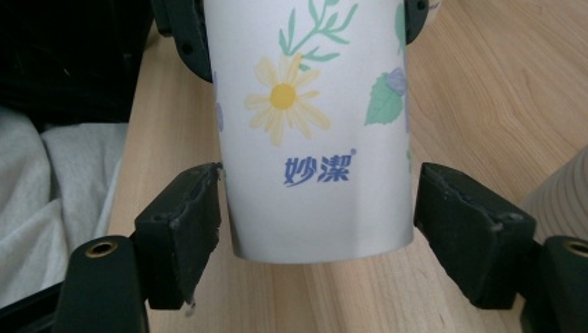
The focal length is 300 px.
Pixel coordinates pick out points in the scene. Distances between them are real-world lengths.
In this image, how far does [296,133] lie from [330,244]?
3.6cm

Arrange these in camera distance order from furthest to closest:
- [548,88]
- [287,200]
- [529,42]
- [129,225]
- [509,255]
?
[529,42] > [548,88] > [129,225] > [287,200] > [509,255]

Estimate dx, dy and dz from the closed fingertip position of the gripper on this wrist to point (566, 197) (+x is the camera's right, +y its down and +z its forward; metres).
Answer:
(0.111, 0.007, 0.018)

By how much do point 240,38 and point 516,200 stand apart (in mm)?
202

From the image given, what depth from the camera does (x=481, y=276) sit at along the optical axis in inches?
2.64

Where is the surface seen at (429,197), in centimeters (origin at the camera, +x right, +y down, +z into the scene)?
(4.0, 0.9, 8.8)

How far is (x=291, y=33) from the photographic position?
73 millimetres

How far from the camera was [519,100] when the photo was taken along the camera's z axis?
0.783ft

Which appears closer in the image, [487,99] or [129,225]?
[129,225]

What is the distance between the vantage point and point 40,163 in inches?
9.42

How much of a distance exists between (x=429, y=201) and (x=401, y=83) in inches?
1.37

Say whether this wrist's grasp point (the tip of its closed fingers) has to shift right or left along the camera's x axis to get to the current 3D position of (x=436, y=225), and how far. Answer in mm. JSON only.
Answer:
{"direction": "right", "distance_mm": 32}

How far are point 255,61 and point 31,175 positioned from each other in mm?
244

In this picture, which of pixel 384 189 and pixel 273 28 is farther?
pixel 384 189

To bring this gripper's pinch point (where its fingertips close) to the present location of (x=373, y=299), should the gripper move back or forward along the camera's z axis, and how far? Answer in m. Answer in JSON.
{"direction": "forward", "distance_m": 0.062}

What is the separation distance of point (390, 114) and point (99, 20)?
311 millimetres

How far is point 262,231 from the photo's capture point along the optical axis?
0.097m

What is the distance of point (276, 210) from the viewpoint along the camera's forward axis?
9.4 centimetres

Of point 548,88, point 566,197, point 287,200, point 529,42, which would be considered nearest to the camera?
point 287,200

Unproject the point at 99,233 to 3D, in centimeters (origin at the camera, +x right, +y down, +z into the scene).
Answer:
(-14.3, 5.0, 22.0)

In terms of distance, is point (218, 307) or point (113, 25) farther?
point (113, 25)

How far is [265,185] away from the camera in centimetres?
9.5

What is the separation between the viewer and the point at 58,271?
0.186 metres

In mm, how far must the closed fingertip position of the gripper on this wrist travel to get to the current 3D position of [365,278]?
98

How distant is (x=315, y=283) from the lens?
182 mm

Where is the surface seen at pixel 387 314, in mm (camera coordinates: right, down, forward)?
(53, 83, 169)
